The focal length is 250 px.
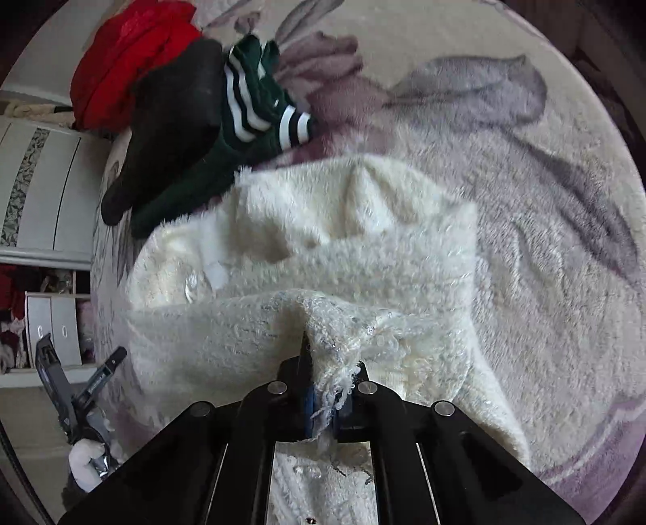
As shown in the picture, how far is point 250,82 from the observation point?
24.4 centimetres

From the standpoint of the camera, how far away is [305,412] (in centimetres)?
7.1

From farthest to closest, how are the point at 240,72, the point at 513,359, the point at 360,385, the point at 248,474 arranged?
the point at 240,72 > the point at 513,359 > the point at 360,385 > the point at 248,474

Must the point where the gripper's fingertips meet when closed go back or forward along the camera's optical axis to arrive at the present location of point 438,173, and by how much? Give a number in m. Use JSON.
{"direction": "forward", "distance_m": 0.099}

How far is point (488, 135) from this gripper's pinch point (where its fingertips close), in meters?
0.289

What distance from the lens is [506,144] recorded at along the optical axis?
0.196m

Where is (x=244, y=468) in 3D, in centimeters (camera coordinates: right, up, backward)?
(-1.8, -4.5, -4.6)

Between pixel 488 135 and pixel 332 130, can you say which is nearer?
pixel 488 135

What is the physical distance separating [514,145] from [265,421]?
331 mm

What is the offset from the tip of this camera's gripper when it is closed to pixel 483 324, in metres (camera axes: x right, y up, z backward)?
(0.150, -0.006, -0.065)

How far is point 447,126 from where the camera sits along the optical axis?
8.94 inches

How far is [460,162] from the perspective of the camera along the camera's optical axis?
0.721 ft

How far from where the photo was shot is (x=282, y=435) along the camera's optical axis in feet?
0.216

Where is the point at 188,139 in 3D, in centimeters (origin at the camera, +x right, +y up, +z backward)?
(-17.8, 19.0, -27.4)

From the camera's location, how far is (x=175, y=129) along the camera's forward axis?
26.5 centimetres

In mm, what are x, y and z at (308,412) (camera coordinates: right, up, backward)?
(-3, -43, -72)

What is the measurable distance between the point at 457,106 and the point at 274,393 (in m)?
0.341

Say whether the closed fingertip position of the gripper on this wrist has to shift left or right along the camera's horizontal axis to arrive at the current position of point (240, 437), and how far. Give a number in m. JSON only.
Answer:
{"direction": "left", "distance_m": 0.022}

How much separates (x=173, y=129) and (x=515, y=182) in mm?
435

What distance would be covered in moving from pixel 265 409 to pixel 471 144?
0.304 meters

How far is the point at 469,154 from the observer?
8.53 inches

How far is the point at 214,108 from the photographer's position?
10.08 inches

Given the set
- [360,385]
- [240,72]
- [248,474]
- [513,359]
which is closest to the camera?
[248,474]

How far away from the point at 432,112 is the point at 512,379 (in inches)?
12.04

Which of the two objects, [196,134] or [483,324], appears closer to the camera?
[483,324]

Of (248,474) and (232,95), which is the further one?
(232,95)

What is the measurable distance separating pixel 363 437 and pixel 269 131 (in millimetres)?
318
